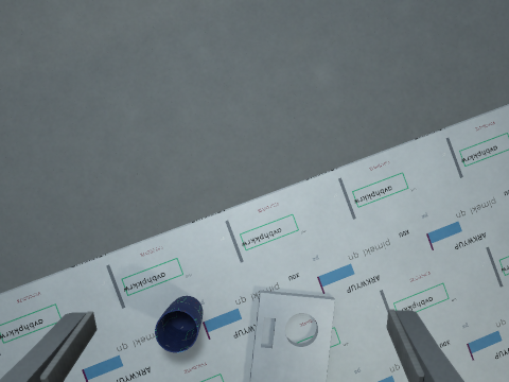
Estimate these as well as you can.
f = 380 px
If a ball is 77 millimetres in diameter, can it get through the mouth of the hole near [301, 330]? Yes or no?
No.
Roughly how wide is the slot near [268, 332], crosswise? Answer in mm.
16 millimetres.
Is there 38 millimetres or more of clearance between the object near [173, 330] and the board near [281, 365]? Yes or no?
Yes.
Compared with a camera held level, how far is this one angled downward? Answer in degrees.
88 degrees.
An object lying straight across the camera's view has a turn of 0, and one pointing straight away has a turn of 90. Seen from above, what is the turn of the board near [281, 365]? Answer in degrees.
83 degrees.
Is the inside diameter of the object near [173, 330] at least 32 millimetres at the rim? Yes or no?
Yes.
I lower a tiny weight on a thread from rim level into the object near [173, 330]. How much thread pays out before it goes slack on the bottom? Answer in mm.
64 millimetres.
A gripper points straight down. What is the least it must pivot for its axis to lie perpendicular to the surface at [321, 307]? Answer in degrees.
0 degrees.
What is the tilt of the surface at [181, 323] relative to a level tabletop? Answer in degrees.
1 degree.
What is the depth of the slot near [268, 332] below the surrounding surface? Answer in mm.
8 millimetres.
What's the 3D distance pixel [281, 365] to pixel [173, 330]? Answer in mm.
150 millimetres.
